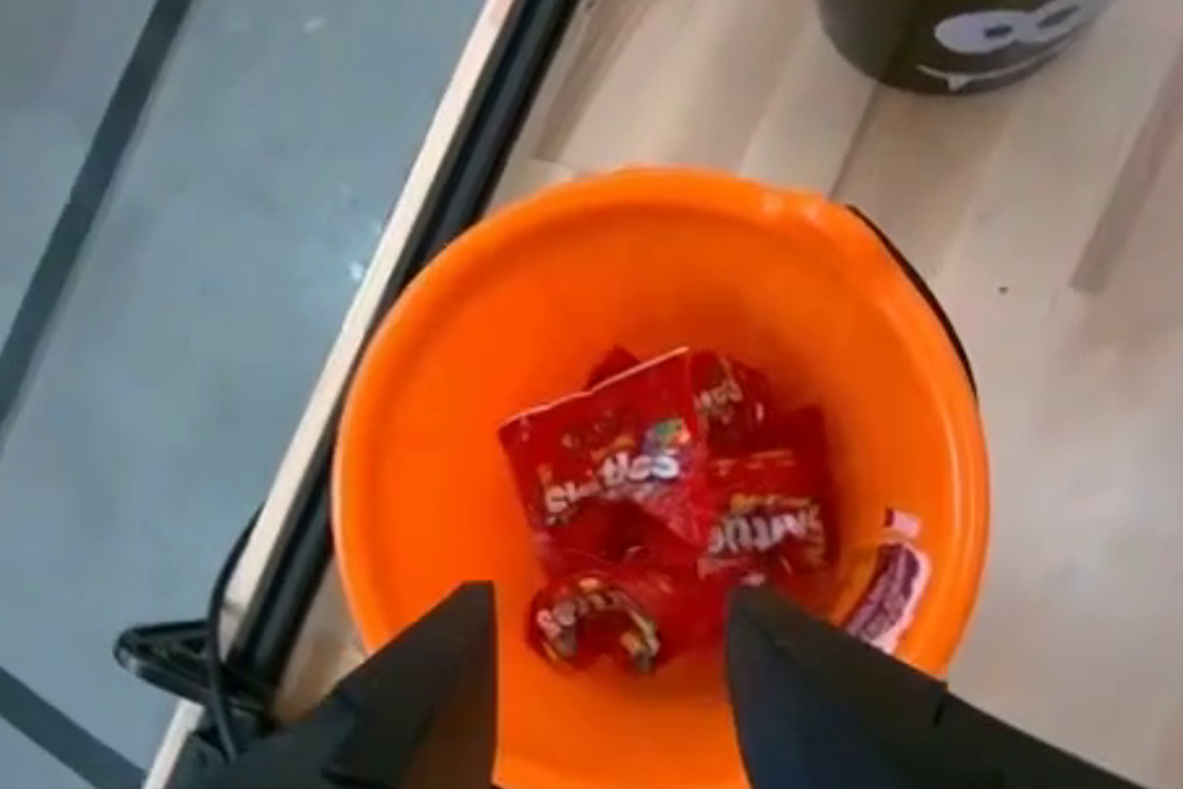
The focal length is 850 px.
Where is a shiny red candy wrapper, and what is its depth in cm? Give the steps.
Pixel: (672, 482)
Edge pixels: (531, 525), (828, 482)
Span in pixels = √((828 − 531)² + (525 − 482)²) = 300 px
Actual span ≈ 10.3 cm
Distance from the camera = focal length × actual span / span in pixels = 850 × 10.3 / 300 = 29.2 cm
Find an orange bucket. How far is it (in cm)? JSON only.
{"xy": [654, 259], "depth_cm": 24.8}
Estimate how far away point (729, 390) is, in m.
0.300
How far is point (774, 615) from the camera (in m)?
0.095
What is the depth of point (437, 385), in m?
0.256
